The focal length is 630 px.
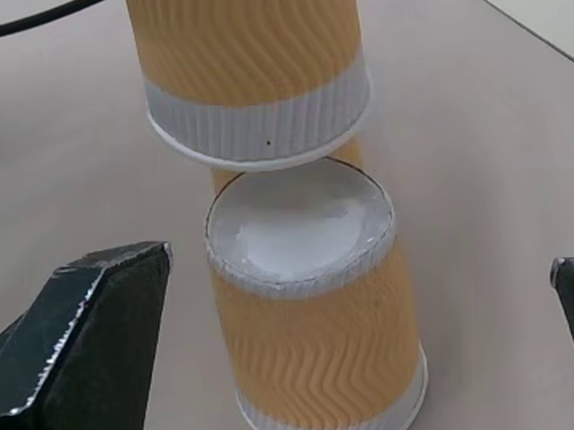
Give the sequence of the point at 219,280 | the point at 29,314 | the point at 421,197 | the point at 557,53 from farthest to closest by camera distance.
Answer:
1. the point at 557,53
2. the point at 421,197
3. the point at 219,280
4. the point at 29,314

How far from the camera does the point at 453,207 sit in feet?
0.927

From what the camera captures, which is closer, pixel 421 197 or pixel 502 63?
pixel 421 197

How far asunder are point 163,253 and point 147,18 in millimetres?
71

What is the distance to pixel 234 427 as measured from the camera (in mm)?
221

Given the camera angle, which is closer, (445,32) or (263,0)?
(263,0)

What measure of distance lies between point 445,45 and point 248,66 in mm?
261

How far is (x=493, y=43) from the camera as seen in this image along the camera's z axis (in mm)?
369

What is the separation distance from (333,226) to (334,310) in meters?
0.022

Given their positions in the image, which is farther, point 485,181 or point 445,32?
point 445,32

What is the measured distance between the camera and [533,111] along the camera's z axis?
1.052ft

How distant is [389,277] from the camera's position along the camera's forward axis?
0.167 meters

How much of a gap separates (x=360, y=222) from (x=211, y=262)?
4.1 centimetres

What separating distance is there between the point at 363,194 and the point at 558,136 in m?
0.176

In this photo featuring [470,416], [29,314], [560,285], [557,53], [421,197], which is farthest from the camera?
[557,53]

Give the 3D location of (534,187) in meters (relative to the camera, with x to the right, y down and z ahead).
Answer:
(0.113, -0.012, 0.283)

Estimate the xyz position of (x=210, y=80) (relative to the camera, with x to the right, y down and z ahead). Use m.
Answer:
(-0.018, -0.031, 0.149)

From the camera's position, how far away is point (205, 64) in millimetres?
147

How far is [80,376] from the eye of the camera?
0.065 meters

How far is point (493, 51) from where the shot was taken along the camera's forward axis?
364mm

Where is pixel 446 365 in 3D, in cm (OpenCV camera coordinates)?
(5.8, 5.5, 22.7)

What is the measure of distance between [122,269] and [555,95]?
0.304 m

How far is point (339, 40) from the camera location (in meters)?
0.153
